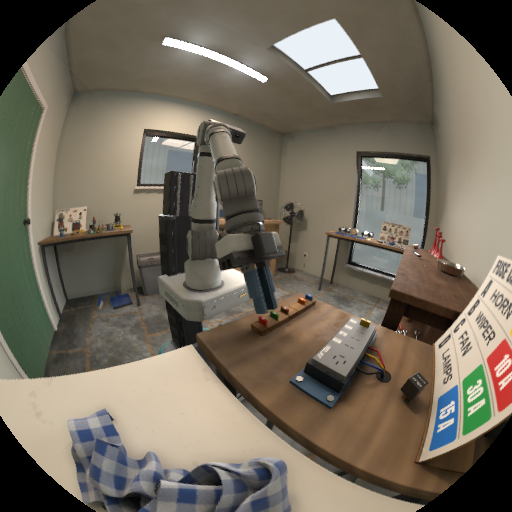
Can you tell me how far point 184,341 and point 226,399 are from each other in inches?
31.63

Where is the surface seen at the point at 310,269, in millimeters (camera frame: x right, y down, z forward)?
(954, 236, 3079)

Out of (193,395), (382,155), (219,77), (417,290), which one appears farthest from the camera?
(382,155)

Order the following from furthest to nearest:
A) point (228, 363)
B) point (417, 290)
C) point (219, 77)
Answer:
point (219, 77), point (417, 290), point (228, 363)

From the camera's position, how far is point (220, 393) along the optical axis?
7.50 inches

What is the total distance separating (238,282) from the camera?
0.73 metres

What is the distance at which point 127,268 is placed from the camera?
1.90 metres

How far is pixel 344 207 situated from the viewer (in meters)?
2.46

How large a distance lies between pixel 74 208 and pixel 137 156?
0.97m

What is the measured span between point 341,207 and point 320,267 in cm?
104.9

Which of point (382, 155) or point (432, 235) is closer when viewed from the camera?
point (432, 235)

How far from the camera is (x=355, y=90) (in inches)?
52.59

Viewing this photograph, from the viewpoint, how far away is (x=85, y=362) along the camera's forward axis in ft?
2.43

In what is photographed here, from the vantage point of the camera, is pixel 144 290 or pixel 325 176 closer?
pixel 144 290

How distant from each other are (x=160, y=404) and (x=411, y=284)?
21.94 inches

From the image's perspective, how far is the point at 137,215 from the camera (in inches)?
72.88

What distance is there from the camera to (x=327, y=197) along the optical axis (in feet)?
8.69

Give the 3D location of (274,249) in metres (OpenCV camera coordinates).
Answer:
(0.029, -0.010, 0.281)

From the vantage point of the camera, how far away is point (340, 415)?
13.8 centimetres

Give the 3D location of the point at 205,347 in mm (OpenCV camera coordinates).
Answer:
(-81, 146, 258)

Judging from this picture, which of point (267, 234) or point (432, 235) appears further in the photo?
point (432, 235)

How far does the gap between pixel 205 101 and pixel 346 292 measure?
3.41m

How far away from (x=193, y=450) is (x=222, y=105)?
3074 mm
